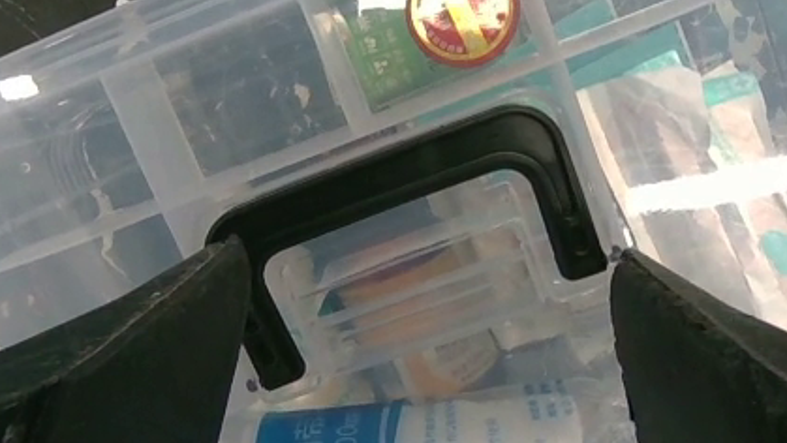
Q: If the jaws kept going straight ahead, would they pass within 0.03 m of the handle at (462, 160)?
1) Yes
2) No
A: 1) Yes
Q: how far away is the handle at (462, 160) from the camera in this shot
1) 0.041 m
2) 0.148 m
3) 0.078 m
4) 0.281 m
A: 2) 0.148 m
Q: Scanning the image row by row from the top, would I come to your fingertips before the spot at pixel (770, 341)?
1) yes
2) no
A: 1) yes
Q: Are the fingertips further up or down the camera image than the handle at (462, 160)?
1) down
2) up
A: 1) down
